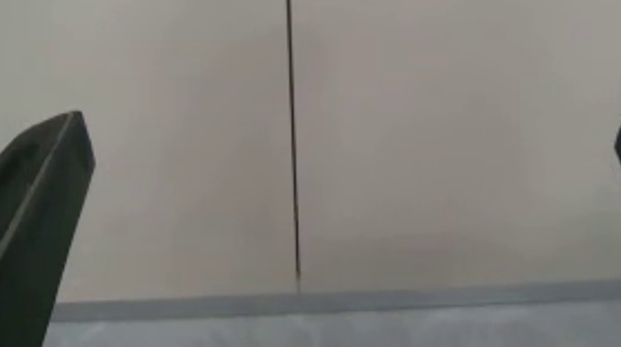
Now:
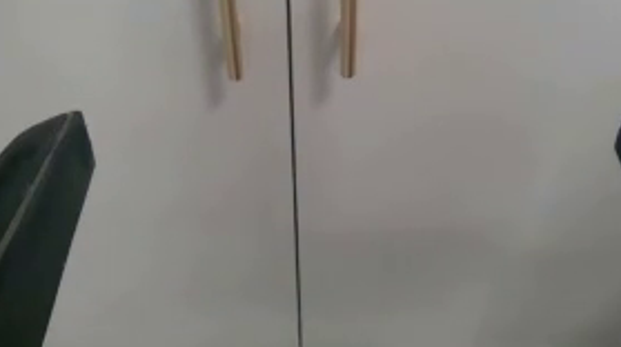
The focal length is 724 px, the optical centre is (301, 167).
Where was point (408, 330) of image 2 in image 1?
[421, 247]
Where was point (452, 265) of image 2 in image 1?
[473, 161]
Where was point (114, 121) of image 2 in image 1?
out of view
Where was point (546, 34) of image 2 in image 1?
out of view
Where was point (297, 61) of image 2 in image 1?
out of view
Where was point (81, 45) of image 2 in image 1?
out of view
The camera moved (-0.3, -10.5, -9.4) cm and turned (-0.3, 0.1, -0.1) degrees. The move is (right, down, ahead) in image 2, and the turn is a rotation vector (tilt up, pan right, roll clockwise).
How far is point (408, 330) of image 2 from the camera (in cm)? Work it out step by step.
In image 1: (421, 247)
Lens distortion: small
With the camera's turn undone = (421, 247) rotated by (0.3, -0.1, 0.1) degrees = (419, 243)
Parallax in y = 243 − 330 = -87 px
Pixels from centre = 243 − 167 = 76 px
Depth = (focal length × move down − pixels from centre × move ahead) ÷ parallax = (724 × (-10.5) − 76 × (-9.4)) ÷ (-87) = (-7602 − (-714.4)) ÷ (-87) = -6887.6 ÷ (-87) = 79.2 cm
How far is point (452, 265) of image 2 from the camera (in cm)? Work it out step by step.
In image 1: (473, 161)
Lens distortion: small
With the camera's turn undone = (473, 161) rotated by (0.3, -0.1, 0.1) degrees = (472, 158)
Parallax in y = 158 − 265 = -107 px
Pixels from centre = 158 − 167 = -9 px
Depth = (focal length × move down − pixels from centre × move ahead) ÷ parallax = (724 × (-10.5) − (-9) × (-9.4)) ÷ (-107) = (-7602 − 84.6) ÷ (-107) = -7686.6 ÷ (-107) = 71.8 cm
